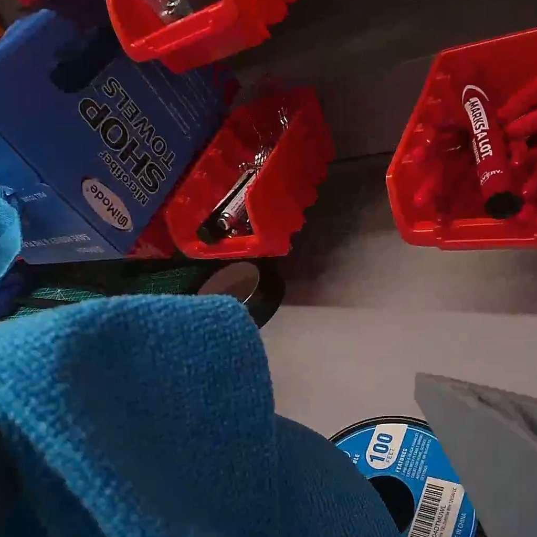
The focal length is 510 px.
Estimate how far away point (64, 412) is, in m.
0.08
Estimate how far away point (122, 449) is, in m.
0.08
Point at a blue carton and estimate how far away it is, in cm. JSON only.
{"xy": [111, 127], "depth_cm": 41.2}
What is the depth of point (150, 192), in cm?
44.0
